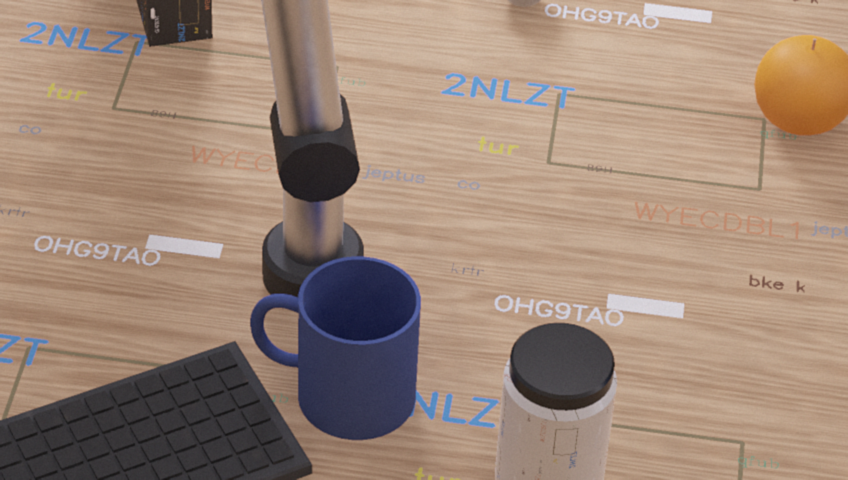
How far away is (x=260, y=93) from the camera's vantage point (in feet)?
6.628

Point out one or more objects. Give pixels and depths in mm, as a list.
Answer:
- mug (347, 370): 1709 mm

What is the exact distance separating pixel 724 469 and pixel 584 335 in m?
0.168

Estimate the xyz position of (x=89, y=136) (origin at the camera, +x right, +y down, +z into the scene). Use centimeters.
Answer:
(-26.5, -8.2, 197.5)

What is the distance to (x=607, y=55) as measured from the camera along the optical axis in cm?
207.2

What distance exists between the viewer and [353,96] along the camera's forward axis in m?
2.022

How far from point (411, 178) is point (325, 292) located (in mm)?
221

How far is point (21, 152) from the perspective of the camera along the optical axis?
195.9 centimetres

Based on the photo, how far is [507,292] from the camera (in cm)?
187.0

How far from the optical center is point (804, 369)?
1.825 meters

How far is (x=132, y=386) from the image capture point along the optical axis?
69.47 inches

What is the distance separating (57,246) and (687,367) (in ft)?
1.582

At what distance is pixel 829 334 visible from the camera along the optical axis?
1852mm

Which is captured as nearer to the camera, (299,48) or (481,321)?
(299,48)

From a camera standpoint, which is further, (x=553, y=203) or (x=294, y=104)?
(x=553, y=203)

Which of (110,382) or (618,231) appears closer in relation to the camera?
(110,382)

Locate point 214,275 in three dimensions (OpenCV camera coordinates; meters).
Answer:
(-0.157, 0.027, 1.870)

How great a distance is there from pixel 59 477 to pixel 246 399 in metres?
0.145
